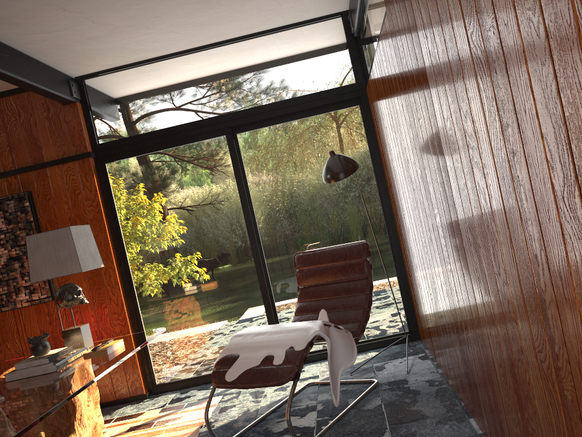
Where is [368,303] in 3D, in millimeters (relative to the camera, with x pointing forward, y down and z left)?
(3609, 540, -491)

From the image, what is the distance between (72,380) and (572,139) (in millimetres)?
2331

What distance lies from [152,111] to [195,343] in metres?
1.85

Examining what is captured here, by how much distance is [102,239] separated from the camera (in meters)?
4.46

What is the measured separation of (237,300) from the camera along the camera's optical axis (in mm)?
4473

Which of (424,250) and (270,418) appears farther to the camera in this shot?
(270,418)

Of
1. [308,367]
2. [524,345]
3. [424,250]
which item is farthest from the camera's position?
[308,367]

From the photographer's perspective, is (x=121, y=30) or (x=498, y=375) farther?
(x=121, y=30)

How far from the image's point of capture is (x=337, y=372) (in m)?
3.19

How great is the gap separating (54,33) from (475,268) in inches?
118

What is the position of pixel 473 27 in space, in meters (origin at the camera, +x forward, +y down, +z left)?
(1.41, -0.47, -0.45)

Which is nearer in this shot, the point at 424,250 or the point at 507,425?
the point at 507,425

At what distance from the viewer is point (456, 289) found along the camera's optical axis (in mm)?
2414

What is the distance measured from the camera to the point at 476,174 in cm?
168

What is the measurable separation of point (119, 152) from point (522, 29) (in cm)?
384

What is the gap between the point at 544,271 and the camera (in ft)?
4.19

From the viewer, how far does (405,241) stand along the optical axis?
12.9 feet

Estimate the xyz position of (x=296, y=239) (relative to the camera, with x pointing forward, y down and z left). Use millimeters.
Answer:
(4474, 162, -41)

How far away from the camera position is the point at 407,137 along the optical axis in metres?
2.85

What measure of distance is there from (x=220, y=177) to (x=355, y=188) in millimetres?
1051

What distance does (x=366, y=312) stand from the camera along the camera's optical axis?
3566mm

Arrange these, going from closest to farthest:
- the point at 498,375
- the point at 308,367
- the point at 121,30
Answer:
the point at 498,375, the point at 121,30, the point at 308,367

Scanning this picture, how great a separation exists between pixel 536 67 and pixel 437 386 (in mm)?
2548
